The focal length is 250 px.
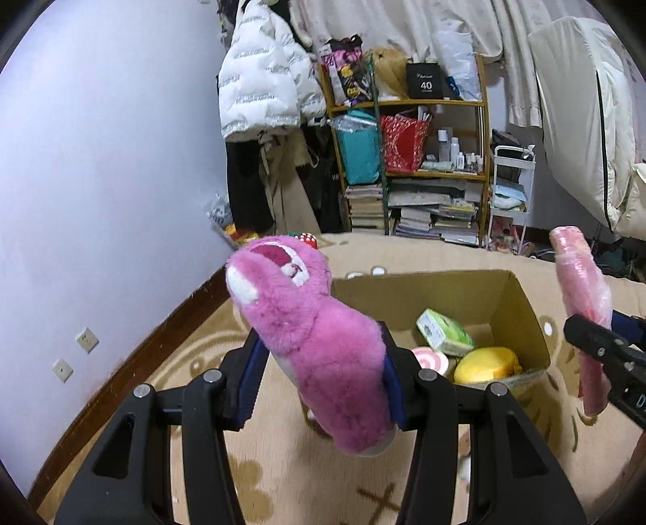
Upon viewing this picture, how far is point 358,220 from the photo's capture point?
1.190 meters

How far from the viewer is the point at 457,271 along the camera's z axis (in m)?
0.269

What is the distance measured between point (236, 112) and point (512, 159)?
3.439ft

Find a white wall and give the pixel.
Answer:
(100, 161)

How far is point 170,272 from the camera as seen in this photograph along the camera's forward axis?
40.71 inches

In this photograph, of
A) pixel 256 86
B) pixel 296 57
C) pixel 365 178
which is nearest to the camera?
pixel 256 86

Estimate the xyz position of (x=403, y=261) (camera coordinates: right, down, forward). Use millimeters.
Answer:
(176, -5, 499)

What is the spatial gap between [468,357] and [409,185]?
1008mm

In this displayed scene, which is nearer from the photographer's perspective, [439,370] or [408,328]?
[439,370]

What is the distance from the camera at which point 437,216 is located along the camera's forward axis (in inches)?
42.68

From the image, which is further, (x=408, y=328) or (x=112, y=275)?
(x=112, y=275)

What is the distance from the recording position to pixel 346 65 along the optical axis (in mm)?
774

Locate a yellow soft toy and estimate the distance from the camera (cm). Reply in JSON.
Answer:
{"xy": [486, 366], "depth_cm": 20.8}

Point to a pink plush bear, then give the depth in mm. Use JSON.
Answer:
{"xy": [311, 343], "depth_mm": 86}

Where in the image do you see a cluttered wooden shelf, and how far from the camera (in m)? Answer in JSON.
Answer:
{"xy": [415, 161], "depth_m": 0.951}

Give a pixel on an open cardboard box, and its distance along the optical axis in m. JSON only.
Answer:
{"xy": [521, 307], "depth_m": 0.220}

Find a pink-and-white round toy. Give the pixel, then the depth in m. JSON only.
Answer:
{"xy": [429, 360], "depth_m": 0.246}

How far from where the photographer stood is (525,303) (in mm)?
212

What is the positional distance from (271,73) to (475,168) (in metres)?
0.924

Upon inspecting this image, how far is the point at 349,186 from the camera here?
1108 mm

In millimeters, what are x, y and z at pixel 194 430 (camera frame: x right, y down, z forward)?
(-33, 43, 48)

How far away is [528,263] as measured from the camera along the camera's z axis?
0.401 meters

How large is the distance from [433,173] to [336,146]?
1.474 ft
